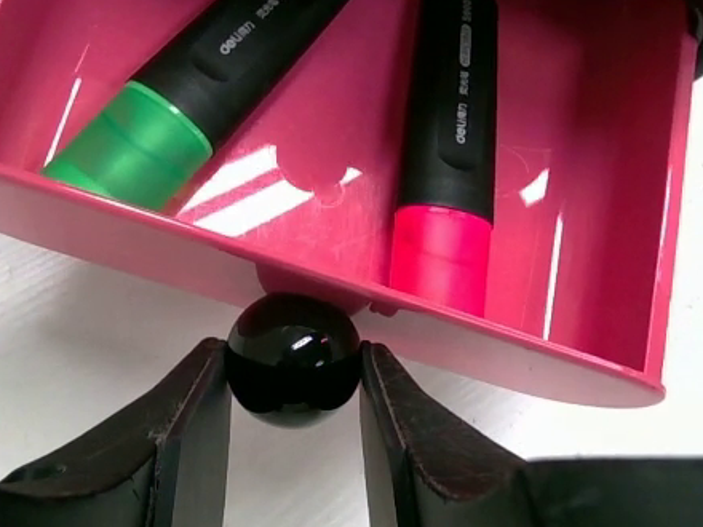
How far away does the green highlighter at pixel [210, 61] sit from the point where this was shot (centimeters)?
I'd estimate 14.3 cm.
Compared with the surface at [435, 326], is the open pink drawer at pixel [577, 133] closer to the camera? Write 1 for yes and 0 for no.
0
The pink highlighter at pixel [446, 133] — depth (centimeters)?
That's 15.9 cm.
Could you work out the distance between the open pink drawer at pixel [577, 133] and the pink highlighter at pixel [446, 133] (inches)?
Roughly 1.9 in in a straight line.
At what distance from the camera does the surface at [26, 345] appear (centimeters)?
It's roughly 20.4 cm from the lens.
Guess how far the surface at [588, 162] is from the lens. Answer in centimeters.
Roughly 17.8 cm.
